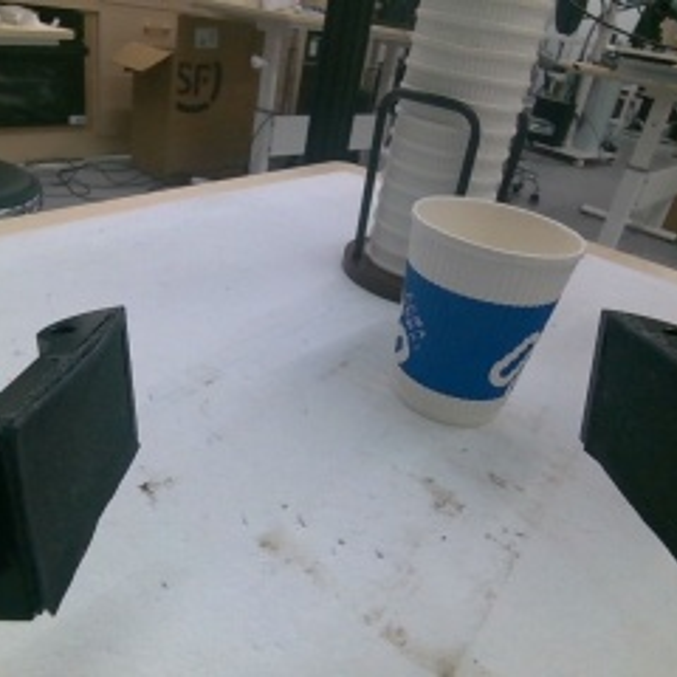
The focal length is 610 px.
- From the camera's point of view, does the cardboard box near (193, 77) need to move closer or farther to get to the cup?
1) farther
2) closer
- 2)
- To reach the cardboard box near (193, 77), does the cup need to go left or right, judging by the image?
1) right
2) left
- 2)
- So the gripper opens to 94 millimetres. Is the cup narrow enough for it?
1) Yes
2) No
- 1)
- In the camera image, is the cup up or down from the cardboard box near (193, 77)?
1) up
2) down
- 2)
